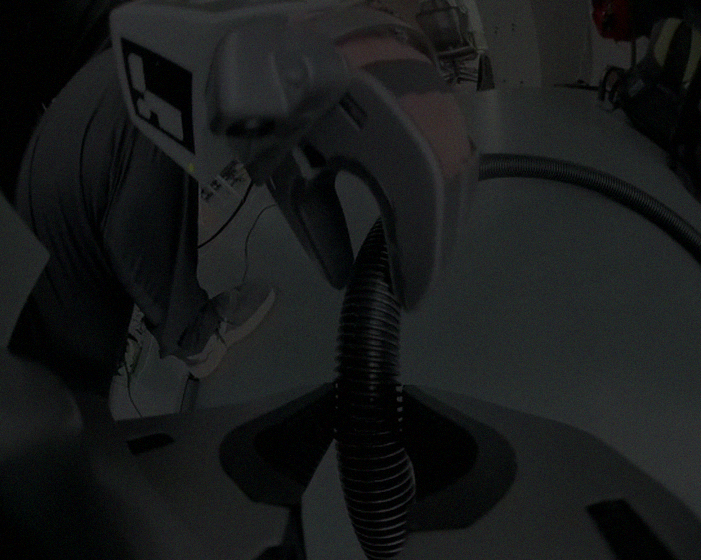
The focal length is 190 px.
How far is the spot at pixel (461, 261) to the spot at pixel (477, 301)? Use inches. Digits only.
2.5

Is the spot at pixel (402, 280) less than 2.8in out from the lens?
no

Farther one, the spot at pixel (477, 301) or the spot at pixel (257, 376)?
spot at pixel (257, 376)

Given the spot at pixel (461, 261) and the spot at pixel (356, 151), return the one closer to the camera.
spot at pixel (356, 151)

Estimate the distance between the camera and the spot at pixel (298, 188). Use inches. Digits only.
4.2

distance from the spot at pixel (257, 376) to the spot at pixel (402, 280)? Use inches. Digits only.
12.7

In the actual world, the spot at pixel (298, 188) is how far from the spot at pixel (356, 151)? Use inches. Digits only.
1.9

